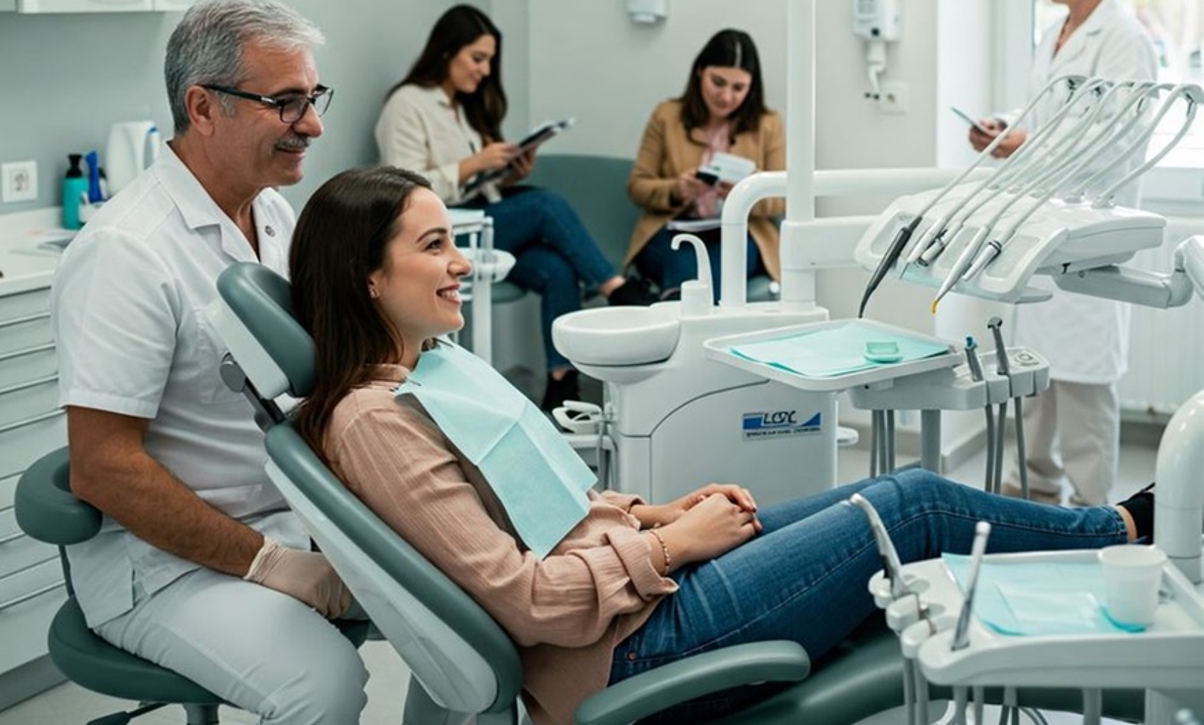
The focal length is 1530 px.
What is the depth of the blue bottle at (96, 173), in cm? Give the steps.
Endpoints: (89, 151), (97, 203)
Physical size ~ 12.1 cm
Apparent size = sqrt((97 - 89)**2 + (203 - 151)**2) = 53 px
Depth = focal length * physical size / apparent size = 1530 * 12.1 / 53 = 349.3 cm
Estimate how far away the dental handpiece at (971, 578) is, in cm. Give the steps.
Endpoints: (985, 521), (958, 649)
Physical size ~ 11.9 cm
Apparent size = sqrt((985 - 958)**2 + (649 - 521)**2) = 131 px
Depth = focal length * physical size / apparent size = 1530 * 11.9 / 131 = 139.0 cm
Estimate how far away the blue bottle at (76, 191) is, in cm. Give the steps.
Endpoints: (76, 153), (73, 230)
Physical size ~ 17.6 cm
Apparent size = sqrt((76 - 73)**2 + (230 - 153)**2) = 77 px
Depth = focal length * physical size / apparent size = 1530 * 17.6 / 77 = 349.7 cm
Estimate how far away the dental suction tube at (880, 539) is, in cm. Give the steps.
Endpoints: (858, 493), (903, 595)
Physical size ~ 10.8 cm
Apparent size = sqrt((903 - 858)**2 + (595 - 493)**2) = 111 px
Depth = focal length * physical size / apparent size = 1530 * 10.8 / 111 = 148.9 cm
